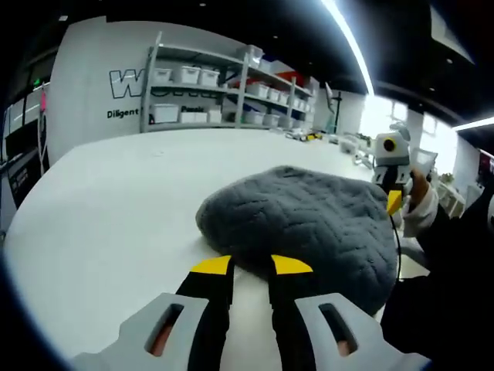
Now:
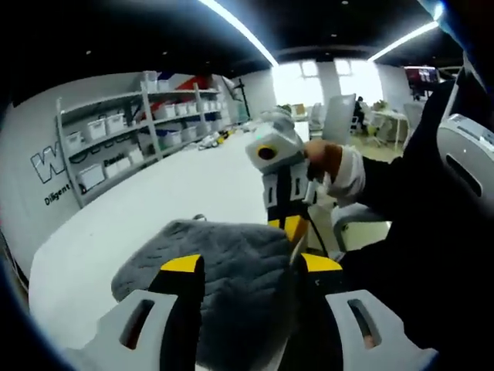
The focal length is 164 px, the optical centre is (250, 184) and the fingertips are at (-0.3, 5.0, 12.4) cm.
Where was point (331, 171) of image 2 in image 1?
[415, 198]
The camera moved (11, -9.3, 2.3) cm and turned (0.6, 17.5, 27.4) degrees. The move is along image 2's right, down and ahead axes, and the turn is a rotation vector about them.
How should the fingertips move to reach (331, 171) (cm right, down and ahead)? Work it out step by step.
Same point in image 1: (415, 198)
Lens distortion: too large to triangulate
Depth ≈ 28.7 cm
Right of the camera ≈ 15.7 cm
Down from the camera ≈ -2.4 cm
From the fingertips = (right, down, depth) − fingertips = (15.7, -2.4, 28.7) − (-0.3, 5.0, 12.4) = (16.0, -7.4, 16.3) cm
Would closing now pinch that exact spot? no
